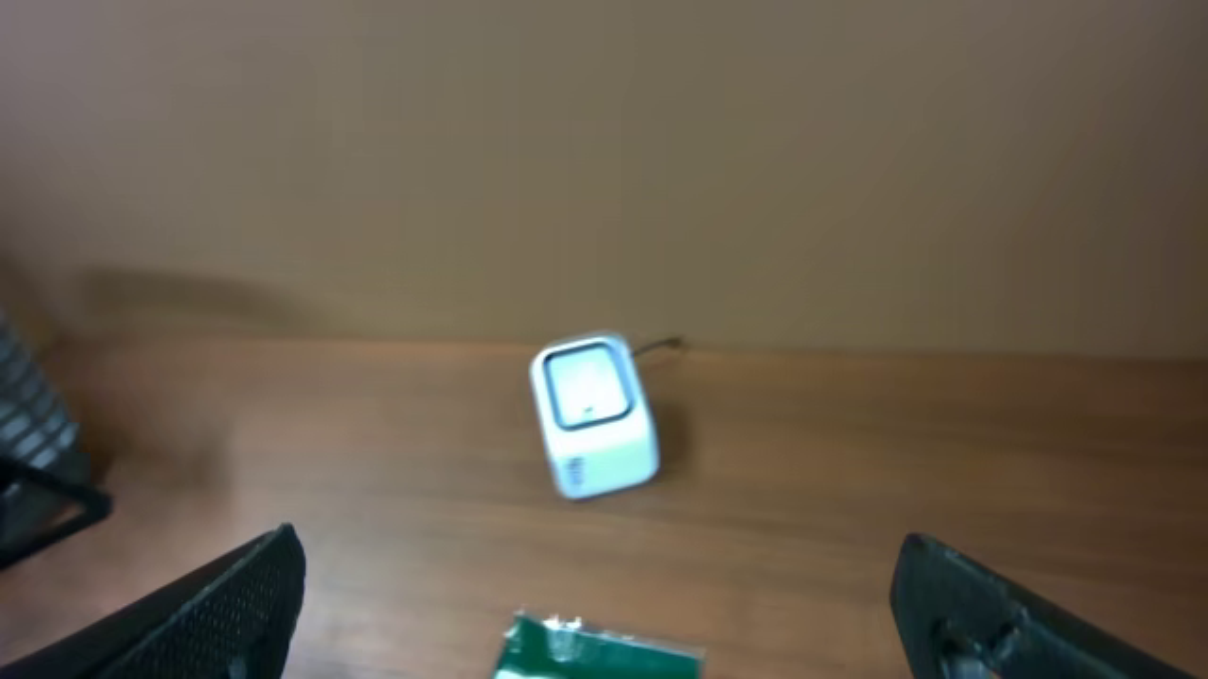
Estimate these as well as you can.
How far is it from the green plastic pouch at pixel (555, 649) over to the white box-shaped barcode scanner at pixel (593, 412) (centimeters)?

18.7 cm

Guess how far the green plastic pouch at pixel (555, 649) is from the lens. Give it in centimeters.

Estimated at 43.6 cm.

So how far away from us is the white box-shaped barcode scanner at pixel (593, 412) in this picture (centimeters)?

That's 53.0 cm.

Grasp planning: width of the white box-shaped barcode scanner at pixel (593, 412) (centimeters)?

Looks like 9.1 cm.

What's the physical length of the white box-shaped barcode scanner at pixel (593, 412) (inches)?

Somewhere around 5.6 in.

